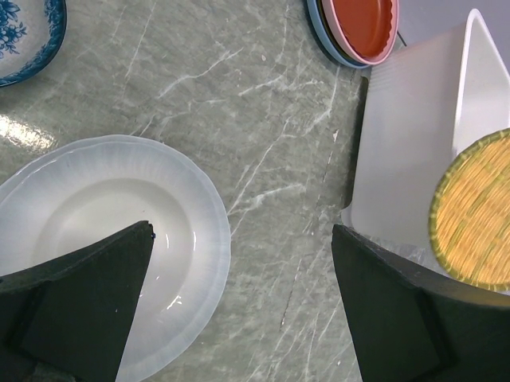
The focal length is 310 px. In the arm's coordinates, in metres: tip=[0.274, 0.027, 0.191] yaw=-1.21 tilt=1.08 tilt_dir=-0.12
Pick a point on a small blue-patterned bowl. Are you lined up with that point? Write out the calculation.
Small blue-patterned bowl: pixel (33, 24)
Going straight down, the gripper lands at: (126, 213)
Gap right in the picture ≈ -0.072 m
Gap up in the picture ≈ 0.140 m
Picture right, in the arm's axes = (cos(yaw), sin(yaw)) = (cos(-1.21), sin(-1.21)) = (0.353, -0.936)
Picture up, in the arm's axes = (-sin(yaw), cos(yaw)) = (0.936, 0.353)
Move = gap right × picture right + gap up × picture up = -0.072 × (0.353, -0.936) + 0.140 × (0.936, 0.353) = (0.106, 0.117) m
Goal = tip + move = (0.274, 0.027) + (0.106, 0.117) = (0.380, 0.144) m
Distance to move = √(0.106² + 0.117²) = 0.158 m
Lined up (within 0.02 m)? 0.158 ≥ 0.02, so no
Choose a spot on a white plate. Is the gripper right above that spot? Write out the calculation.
White plate: pixel (89, 189)
Going straight down, the gripper lands at: (126, 213)
Gap right in the picture ≈ -0.034 m
Gap up in the picture ≈ 0.021 m
Picture right, in the arm's axes = (cos(yaw), sin(yaw)) = (cos(-1.21), sin(-1.21)) = (0.353, -0.936)
Picture up, in the arm's axes = (-sin(yaw), cos(yaw)) = (0.936, 0.353)
Move = gap right × picture right + gap up × picture up = -0.034 × (0.353, -0.936) + 0.021 × (0.936, 0.353) = (0.008, 0.039) m
Goal = tip + move = (0.274, 0.027) + (0.008, 0.039) = (0.282, 0.066) m
Distance to move = √(0.008² + 0.039²) = 0.040 m
Lined up (within 0.02 m)? 0.040 ≥ 0.02, so no
